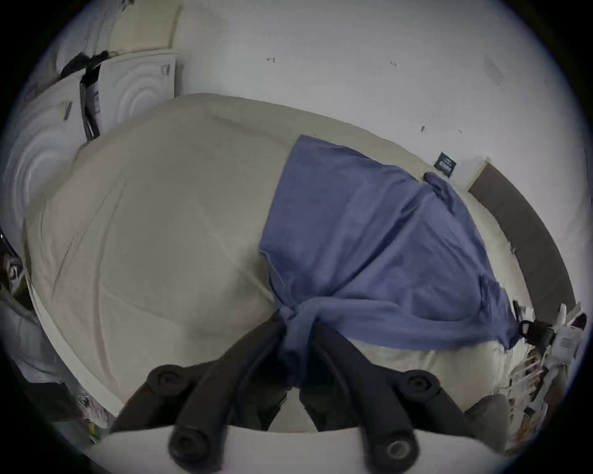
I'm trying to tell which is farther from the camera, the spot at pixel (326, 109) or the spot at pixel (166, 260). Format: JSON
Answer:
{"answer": "spot at pixel (326, 109)"}
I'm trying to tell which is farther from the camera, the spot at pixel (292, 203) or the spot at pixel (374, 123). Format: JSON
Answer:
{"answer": "spot at pixel (374, 123)"}
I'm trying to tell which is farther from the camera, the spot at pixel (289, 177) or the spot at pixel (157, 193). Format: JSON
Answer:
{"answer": "spot at pixel (289, 177)"}
